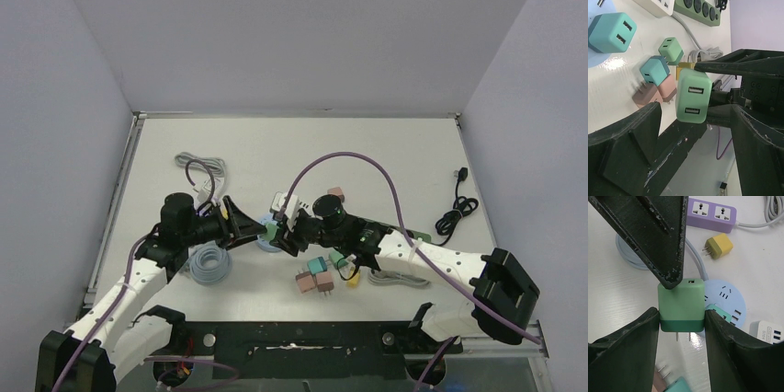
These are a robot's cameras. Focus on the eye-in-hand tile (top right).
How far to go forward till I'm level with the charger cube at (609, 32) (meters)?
0.075 m
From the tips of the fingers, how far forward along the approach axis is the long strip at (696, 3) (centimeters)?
32.8 cm
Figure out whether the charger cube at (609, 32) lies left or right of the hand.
left
